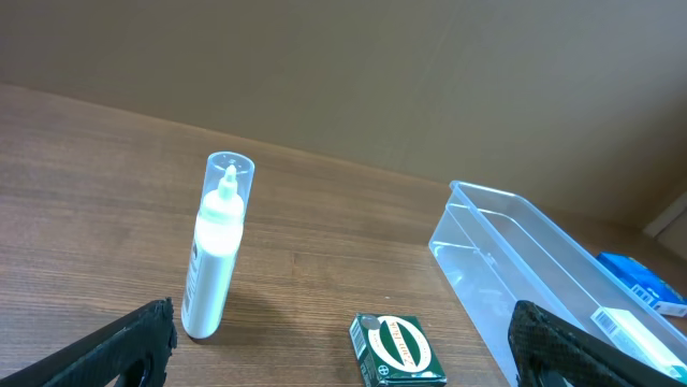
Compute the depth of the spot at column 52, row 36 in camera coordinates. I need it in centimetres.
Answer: 46.9cm
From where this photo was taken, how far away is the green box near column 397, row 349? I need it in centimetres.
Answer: 28.1cm
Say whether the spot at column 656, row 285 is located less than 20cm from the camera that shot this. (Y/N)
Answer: N
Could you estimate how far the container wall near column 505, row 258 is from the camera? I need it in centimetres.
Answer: 35.6cm
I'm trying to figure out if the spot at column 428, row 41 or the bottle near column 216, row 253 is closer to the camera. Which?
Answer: The bottle near column 216, row 253
